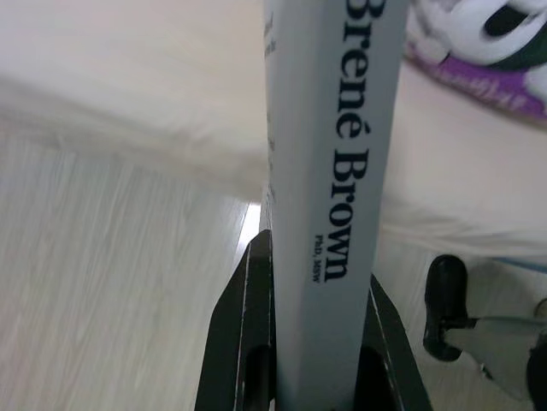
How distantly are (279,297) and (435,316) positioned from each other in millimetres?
684

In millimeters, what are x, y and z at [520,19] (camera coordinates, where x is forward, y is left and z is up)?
(202, -141, 108)

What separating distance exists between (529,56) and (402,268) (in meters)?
0.514

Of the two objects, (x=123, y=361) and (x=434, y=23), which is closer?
(x=434, y=23)

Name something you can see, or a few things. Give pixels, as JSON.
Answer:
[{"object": "grey book", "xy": [330, 172]}]

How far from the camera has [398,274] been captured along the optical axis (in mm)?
671

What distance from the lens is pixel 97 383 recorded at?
0.695 metres

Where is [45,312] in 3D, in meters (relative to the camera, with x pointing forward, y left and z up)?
(0.704, 0.470, -0.219)

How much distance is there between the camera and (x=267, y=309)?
0.226 feet

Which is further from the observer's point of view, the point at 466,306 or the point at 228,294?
the point at 466,306

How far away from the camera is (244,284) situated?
0.241ft

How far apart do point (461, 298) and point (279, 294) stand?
69.4cm

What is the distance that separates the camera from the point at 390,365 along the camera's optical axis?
0.064 m

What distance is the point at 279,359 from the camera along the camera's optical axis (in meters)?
0.062

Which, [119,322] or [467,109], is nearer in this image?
[467,109]

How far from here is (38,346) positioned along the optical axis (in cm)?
70.7

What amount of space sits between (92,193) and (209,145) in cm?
59.6

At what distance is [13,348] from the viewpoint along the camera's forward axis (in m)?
0.713
